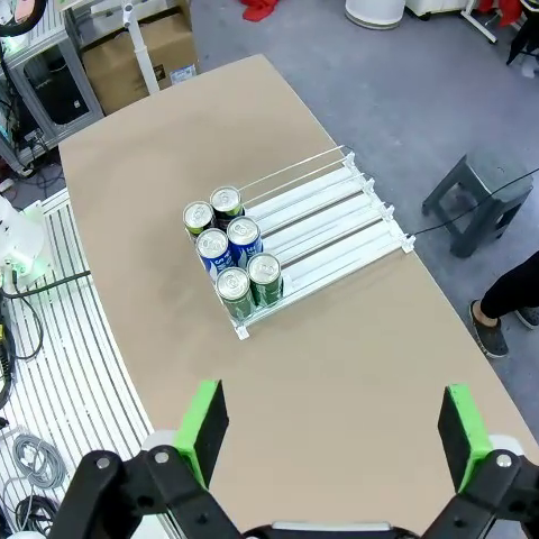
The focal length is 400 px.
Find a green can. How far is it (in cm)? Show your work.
Location: (263, 268)
Edge pixels: (252, 282), (280, 275)
Size in the image = √((280 − 252)² + (282 − 275)²) = 29 px
True size ≈ 4.4 cm
Distance = focal length × true size / size in the image = 400 × 4.4 / 29 = 60.7 cm
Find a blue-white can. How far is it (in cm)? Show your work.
Location: (243, 230)
Edge pixels: (230, 245), (260, 238)
Size in the image = √((260 − 230)² + (245 − 238)²) = 31 px
True size ≈ 4.8 cm
Distance = focal length × true size / size in the image = 400 × 4.8 / 31 = 61.9 cm
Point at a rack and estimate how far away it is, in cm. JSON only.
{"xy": [325, 227], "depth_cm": 79.3}
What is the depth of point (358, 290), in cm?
75.5
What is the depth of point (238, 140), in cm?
86.2
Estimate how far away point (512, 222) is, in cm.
192.7
